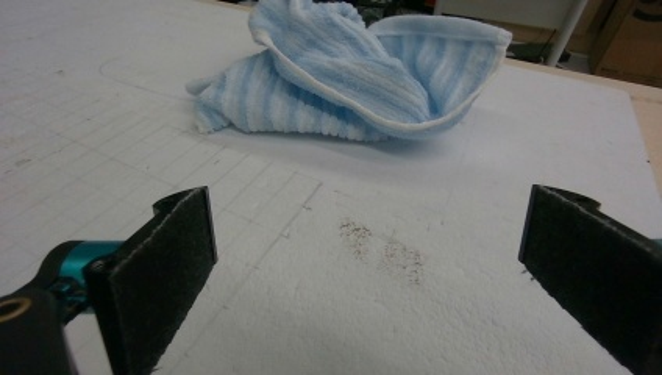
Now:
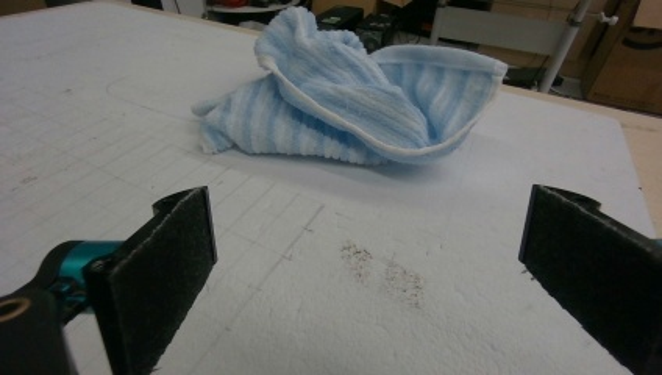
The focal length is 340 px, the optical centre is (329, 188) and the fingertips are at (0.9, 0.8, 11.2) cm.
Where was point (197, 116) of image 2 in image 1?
[192, 95]
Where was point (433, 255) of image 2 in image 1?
[433, 231]
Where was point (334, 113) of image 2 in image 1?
[332, 88]
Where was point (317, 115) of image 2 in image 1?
[314, 91]
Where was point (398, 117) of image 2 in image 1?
[398, 91]
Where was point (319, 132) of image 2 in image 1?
[316, 108]
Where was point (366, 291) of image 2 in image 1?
[365, 268]
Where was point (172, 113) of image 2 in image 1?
[166, 92]
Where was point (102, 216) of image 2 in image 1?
[97, 197]
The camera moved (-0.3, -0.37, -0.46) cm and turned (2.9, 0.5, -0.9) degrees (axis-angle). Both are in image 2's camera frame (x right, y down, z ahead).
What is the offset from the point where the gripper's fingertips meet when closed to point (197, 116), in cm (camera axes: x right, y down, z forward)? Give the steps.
Same point in image 1: (192, 95)
Lens distortion: small
Corrected for the turn = (192, 95) rotated by (-2.9, -0.5, 0.9) degrees = (192, 111)
Shift in x = 192 - 197 = -5 px, too small to triangulate
Depth: about 30.1 cm
Right of the camera = (x - centre x) * depth / focal length = (197 - 329) * 30.1 / 340 = -11.7 cm
Down from the camera = (y - centre y) * depth / focal length = (116 - 188) * 30.1 / 340 = -6.4 cm
Offset = (right, down, depth) - fingertips = (-11.7, -6.4, 30.1) - (0.9, 0.8, 11.2) = (-12.6, -7.2, 18.9) cm
Would the fingertips close on that exact spot? no
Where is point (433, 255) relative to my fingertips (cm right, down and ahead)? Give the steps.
Same point in image 1: (433, 231)
Lens distortion: small
Corrected for the turn = (433, 231) rotated by (-2.9, -0.5, 0.9) degrees = (430, 250)
Shift in y = 250 - 255 = -5 px, too small to triangulate
Depth: about 19.2 cm
Right of the camera = (x - centre x) * depth / focal length = (433 - 329) * 19.2 / 340 = 5.9 cm
Down from the camera = (y - centre y) * depth / focal length = (255 - 188) * 19.2 / 340 = 3.8 cm
Offset = (right, down, depth) - fingertips = (5.9, 3.8, 19.2) - (0.9, 0.8, 11.2) = (5.0, 3.0, 8.0) cm
Would the fingertips close on that exact spot? no
